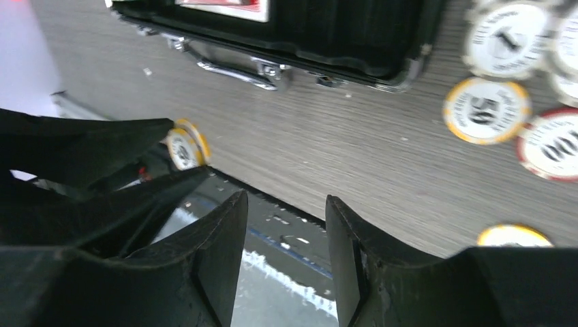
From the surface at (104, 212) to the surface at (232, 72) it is 16.1 centimetres.
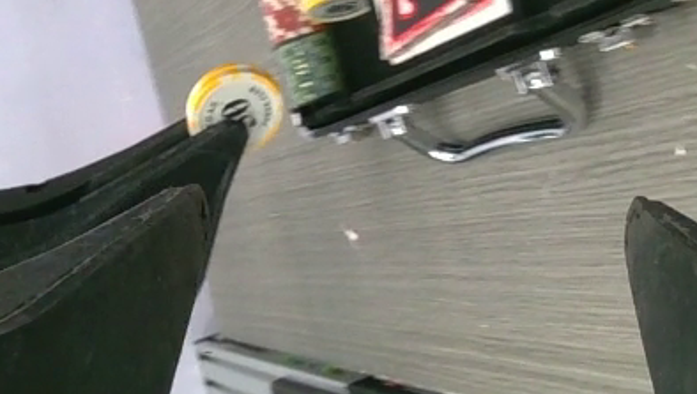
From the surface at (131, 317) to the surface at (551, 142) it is 25.0 centimetres.
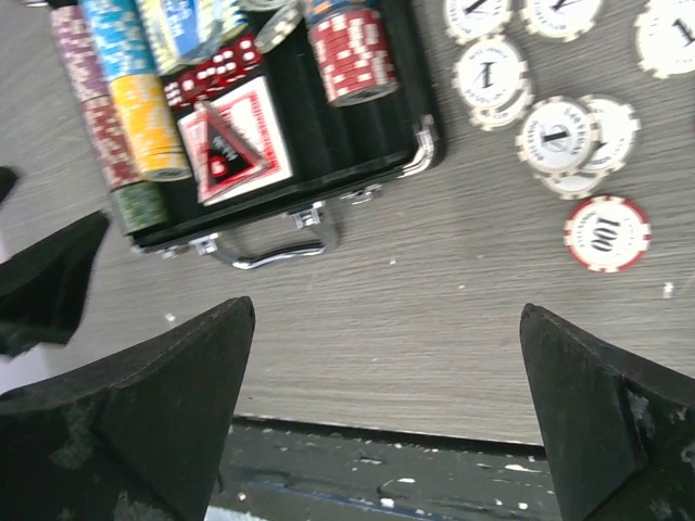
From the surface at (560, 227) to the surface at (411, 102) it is 10.3 centimetres.
